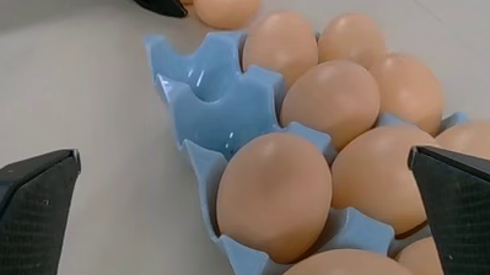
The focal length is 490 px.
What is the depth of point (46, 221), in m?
0.084
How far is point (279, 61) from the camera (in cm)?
25.7
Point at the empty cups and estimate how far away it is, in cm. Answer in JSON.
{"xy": [205, 89], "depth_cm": 26.8}
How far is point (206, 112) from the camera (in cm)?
24.3
